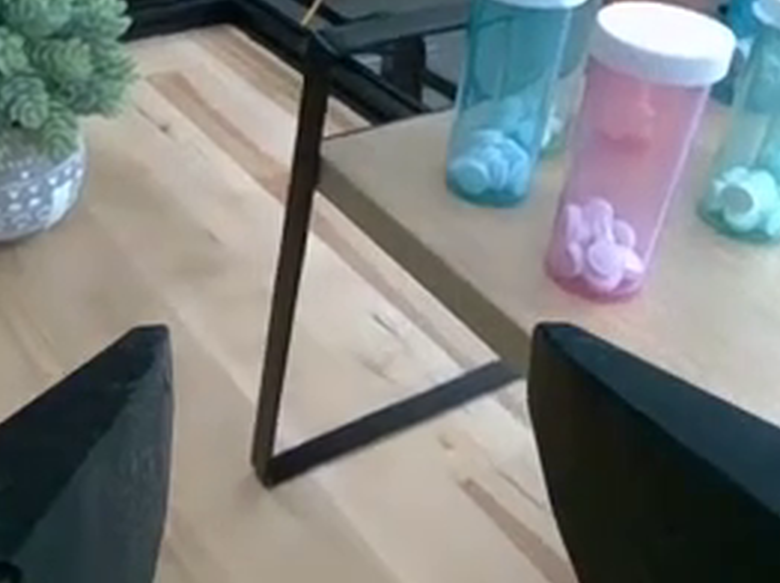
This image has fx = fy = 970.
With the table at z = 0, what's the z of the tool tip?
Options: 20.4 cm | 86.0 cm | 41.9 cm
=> 20.4 cm
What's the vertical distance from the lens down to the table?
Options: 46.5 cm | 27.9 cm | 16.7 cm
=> 27.9 cm
